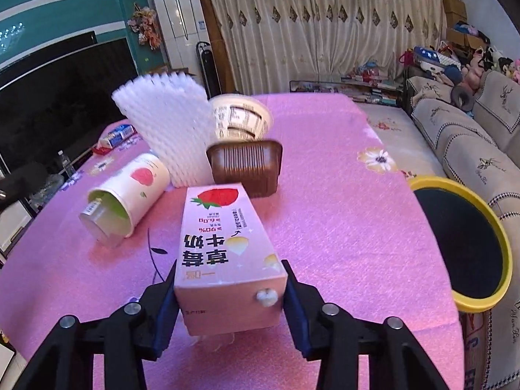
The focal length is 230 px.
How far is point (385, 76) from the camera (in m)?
1.809
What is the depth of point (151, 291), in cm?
8.9
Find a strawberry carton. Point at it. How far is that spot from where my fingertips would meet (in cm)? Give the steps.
Where the fingertips would meet: at (232, 272), depth ≈ 12.9 cm
Strawberry carton: at (229, 285), depth ≈ 9.0 cm
Forward = object depth − fingertip depth = 9.0 − 12.9 = -3.9 cm
Right of the fingertips ≈ -0.1 cm
Down from the fingertips ≈ -0.5 cm
Straight-line distance = √(forward² + right² + down²) = √((-3.9)² + (-0.1)² + (-0.5)²) = 3.9 cm
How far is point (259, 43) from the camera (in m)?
2.222
